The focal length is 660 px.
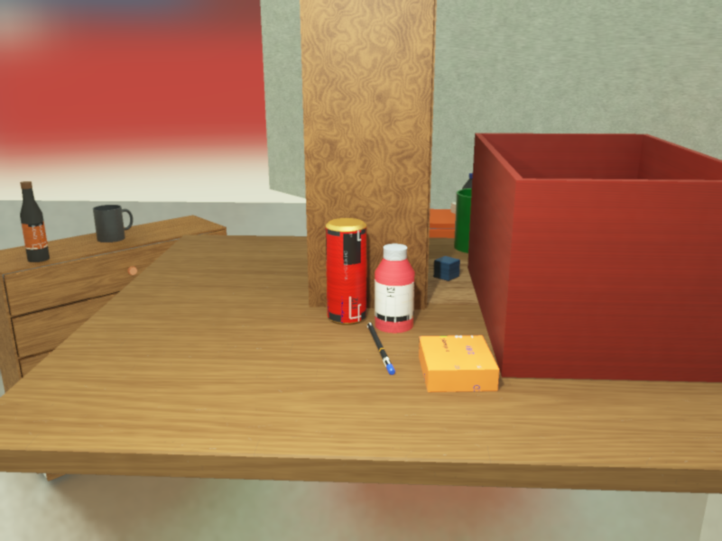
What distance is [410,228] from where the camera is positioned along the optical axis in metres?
0.88

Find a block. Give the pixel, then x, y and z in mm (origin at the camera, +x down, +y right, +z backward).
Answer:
(447, 268), at (-3, 133, -1018)

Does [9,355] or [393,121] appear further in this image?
[9,355]

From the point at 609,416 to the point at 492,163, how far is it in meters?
0.34

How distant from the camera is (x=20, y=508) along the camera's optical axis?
188.6 centimetres

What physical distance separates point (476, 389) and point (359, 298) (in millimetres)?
221

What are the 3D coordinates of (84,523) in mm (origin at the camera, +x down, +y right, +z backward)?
(704, -769, -1828)

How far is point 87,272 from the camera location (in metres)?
1.98

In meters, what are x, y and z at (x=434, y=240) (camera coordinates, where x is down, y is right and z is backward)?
(-0.057, 0.140, -1.248)

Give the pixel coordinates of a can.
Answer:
(346, 270)

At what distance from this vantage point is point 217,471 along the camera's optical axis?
60.0 cm

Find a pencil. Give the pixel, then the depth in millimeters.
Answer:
(381, 349), 782 millimeters

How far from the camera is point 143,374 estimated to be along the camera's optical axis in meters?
0.74

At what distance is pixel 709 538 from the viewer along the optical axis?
4.669 ft

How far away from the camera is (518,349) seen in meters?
0.71

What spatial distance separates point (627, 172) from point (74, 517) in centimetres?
170.4

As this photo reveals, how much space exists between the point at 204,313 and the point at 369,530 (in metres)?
1.13

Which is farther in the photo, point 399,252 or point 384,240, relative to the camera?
point 384,240

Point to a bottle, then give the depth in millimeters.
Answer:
(394,291), 825 millimeters

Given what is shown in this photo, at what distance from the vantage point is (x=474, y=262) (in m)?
0.99

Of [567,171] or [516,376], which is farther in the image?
[567,171]
